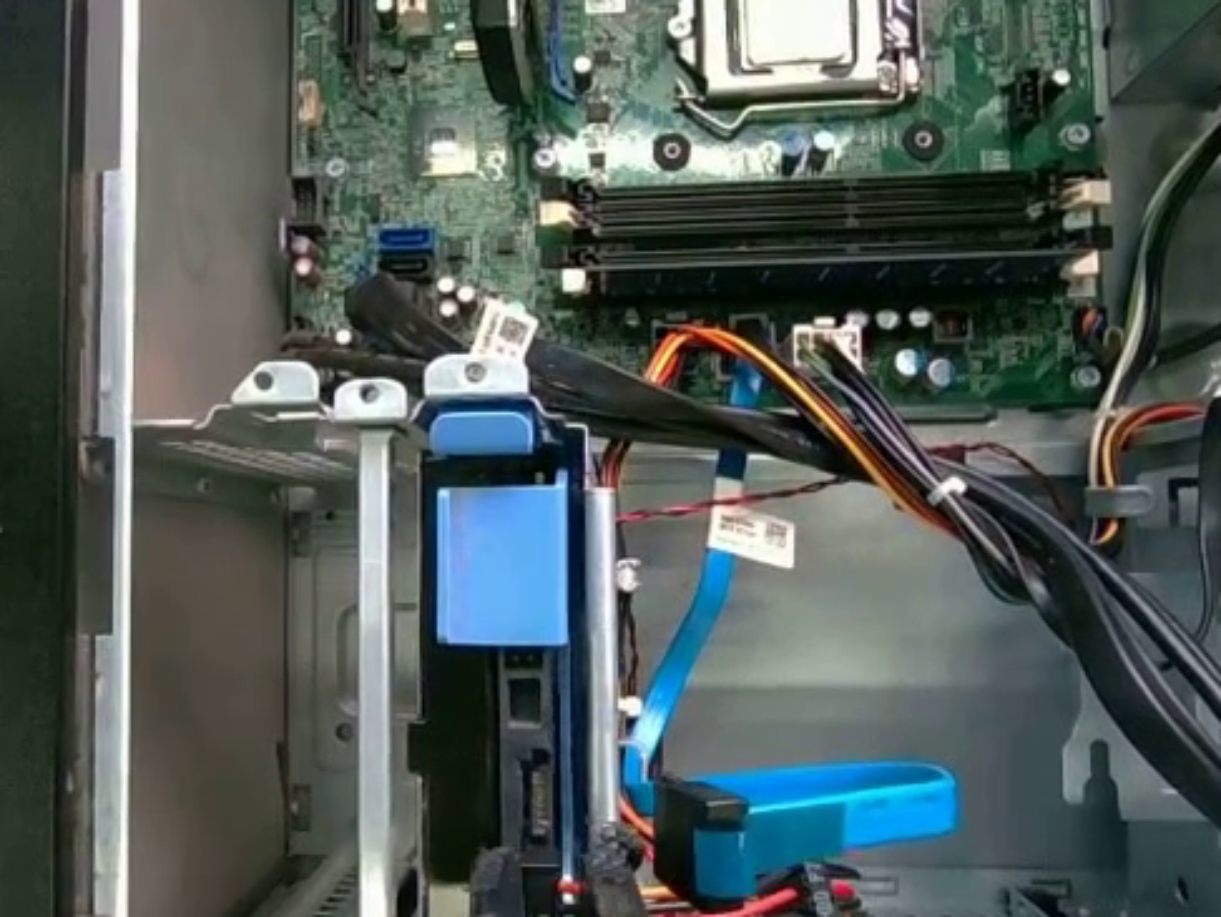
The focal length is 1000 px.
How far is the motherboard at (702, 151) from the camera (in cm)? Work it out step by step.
Real size ≈ 24.3 cm
Opposite edges: (295, 151), (1099, 151)
Apparent size = 1099 - 295 = 804 px
Distance from the camera = focal length * real size / apparent size = 1000 * 24.3 / 804 = 30.2 cm
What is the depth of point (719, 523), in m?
0.255
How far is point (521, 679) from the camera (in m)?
0.167
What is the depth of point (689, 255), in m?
0.294
